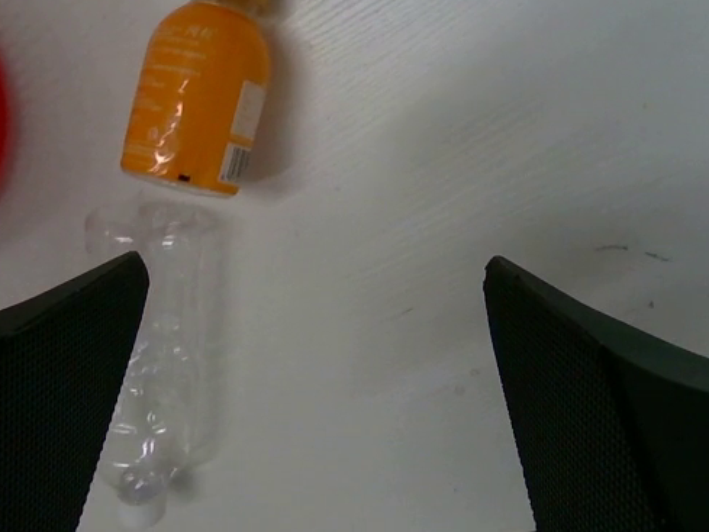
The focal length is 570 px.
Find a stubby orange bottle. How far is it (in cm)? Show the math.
Position in the image: (196, 84)
Edge pixels: (145, 54), (267, 85)
Size in pixels = sqrt((267 - 145)^2 + (85 - 54)^2) = 126 px
Physical size ≈ 6.0 cm
Depth = focal length * physical size / size in pixels = 570 * 6.0 / 126 = 27.1 cm
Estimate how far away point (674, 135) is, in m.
0.273
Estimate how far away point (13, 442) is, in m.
0.091
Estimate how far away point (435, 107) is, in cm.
30.0
